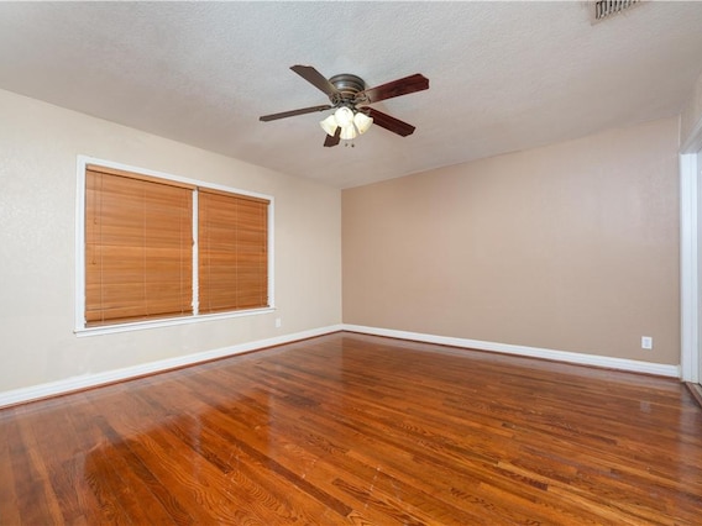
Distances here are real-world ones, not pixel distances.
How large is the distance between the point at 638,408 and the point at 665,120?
288cm

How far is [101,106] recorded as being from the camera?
9.95ft

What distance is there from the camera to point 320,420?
2.51 metres

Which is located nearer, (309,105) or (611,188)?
(309,105)

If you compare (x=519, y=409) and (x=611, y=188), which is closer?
(x=519, y=409)

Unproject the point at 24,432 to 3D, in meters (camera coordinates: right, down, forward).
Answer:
(-2.34, 1.22, 2.31)

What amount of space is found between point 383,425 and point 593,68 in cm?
313

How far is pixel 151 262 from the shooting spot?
3.66m

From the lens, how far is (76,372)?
10.2ft

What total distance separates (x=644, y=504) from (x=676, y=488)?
0.29 metres

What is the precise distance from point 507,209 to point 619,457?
3097 millimetres

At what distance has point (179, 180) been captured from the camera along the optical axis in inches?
154

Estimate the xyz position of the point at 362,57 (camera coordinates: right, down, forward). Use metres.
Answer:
(0.08, -1.46, 2.35)

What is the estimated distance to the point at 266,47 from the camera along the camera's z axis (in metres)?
2.24

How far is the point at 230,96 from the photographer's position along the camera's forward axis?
2.87 metres

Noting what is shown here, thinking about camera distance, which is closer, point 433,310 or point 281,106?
point 281,106

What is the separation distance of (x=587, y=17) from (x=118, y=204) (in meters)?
4.21

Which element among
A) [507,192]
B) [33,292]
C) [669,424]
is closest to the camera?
[669,424]

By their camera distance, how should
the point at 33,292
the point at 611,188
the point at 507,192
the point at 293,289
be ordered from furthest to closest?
the point at 293,289
the point at 507,192
the point at 611,188
the point at 33,292

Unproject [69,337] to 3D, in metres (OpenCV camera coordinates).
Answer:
(-2.67, 0.71, 3.07)

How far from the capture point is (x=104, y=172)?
3.32 meters

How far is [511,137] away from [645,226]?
168 centimetres

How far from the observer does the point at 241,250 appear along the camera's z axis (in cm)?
461
